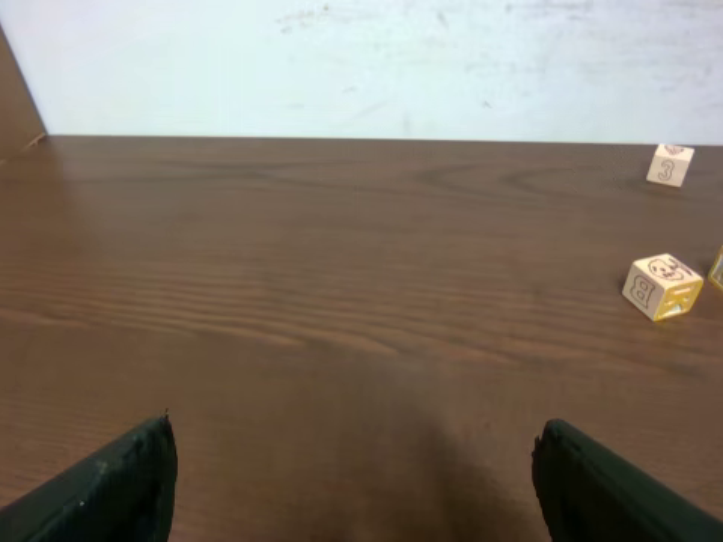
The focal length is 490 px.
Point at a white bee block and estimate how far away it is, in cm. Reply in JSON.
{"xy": [672, 157], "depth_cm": 45.2}
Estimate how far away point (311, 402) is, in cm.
28.4
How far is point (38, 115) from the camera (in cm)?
63.9
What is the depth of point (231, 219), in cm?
46.0
